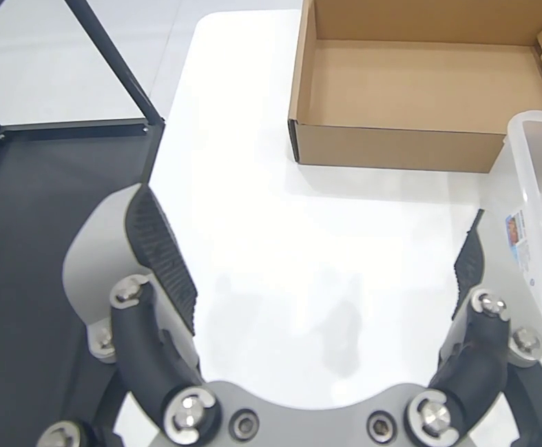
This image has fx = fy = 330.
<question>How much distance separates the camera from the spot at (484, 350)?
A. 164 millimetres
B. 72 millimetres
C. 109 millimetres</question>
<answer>B</answer>
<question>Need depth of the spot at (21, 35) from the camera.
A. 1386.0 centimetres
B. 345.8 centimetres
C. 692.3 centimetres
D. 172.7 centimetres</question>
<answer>D</answer>
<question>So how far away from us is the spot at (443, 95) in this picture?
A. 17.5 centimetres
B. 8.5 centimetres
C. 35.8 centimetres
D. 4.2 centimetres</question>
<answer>C</answer>
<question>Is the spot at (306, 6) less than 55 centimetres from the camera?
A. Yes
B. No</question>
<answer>A</answer>
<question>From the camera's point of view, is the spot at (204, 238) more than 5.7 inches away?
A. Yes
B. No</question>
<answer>A</answer>
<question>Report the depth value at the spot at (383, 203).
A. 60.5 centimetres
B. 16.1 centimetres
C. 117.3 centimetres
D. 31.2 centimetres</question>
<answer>D</answer>
